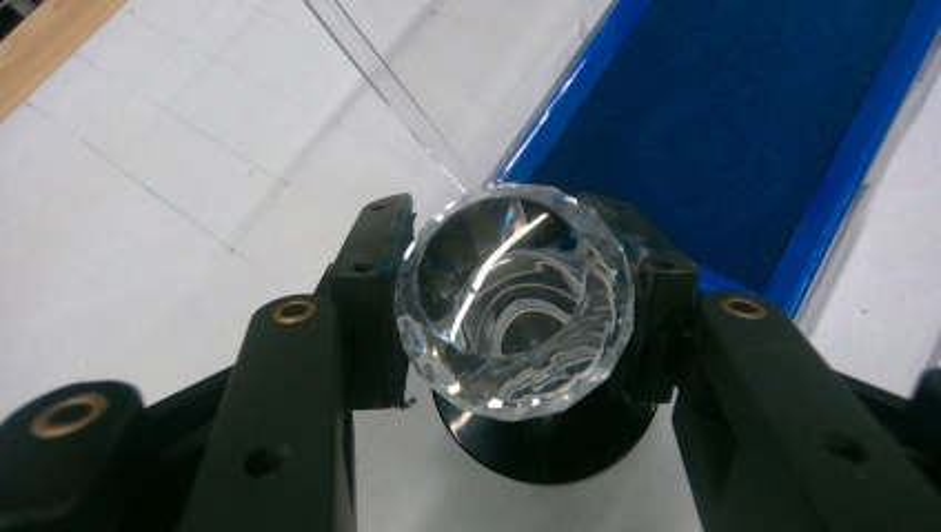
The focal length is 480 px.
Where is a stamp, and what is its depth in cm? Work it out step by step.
Location: (515, 300)
Endpoints: (398, 296), (635, 310)
Apparent size = √((635 − 398)² + (310 − 296)²) = 237 px
Actual size ≈ 4.1 cm
Depth = focal length × actual size ÷ apparent size = 480 × 4.1 ÷ 237 = 8.3 cm
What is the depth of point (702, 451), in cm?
7.5
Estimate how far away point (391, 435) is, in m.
0.13
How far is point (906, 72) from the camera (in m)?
0.13
